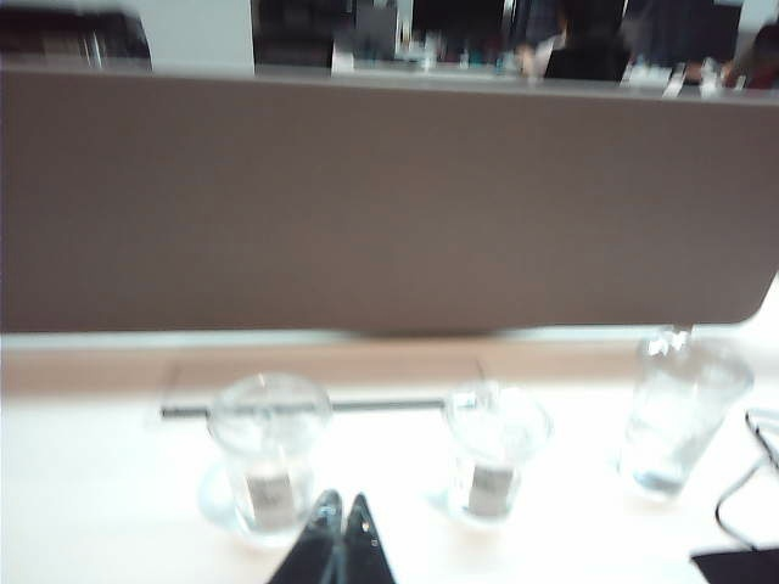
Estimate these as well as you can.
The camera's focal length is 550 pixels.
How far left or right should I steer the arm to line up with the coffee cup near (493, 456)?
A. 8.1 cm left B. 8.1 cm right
B.
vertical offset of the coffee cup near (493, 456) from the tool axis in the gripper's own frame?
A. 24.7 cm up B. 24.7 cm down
B.
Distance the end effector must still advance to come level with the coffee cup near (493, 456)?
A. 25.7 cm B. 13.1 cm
A.
